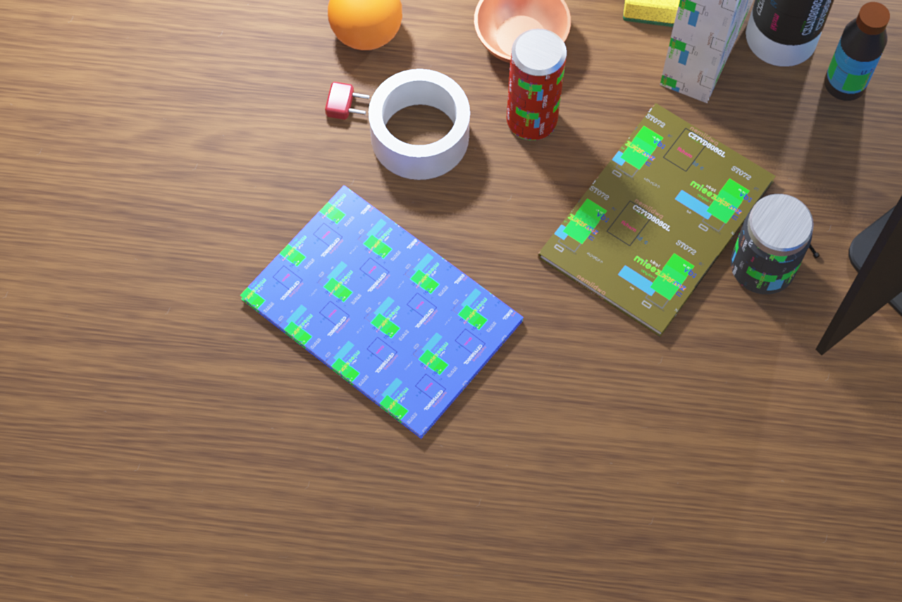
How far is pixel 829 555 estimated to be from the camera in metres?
1.501

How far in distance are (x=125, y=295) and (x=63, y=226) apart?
0.102 meters

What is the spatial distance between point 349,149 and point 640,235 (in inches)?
12.20

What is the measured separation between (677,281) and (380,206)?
0.307 m

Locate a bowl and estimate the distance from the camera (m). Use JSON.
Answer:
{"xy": [516, 20], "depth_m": 1.730}

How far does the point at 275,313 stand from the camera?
5.198 ft

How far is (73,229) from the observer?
163.1 cm

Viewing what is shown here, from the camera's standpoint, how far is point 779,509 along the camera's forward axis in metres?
1.518

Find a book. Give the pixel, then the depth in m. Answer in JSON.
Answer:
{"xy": [657, 218], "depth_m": 1.627}

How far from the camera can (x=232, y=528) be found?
150.8 cm

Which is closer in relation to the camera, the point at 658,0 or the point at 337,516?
the point at 337,516

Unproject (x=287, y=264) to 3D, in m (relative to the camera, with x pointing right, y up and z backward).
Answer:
(-0.162, 0.036, -1.606)

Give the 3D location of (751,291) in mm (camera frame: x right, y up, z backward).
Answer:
(296, 9, -1601)

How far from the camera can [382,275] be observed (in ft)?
5.255

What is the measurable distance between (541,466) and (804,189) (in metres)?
0.402

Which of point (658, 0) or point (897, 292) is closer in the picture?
point (897, 292)

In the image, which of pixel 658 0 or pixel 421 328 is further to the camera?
pixel 658 0

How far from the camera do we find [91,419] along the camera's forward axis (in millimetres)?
1550

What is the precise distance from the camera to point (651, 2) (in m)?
1.703
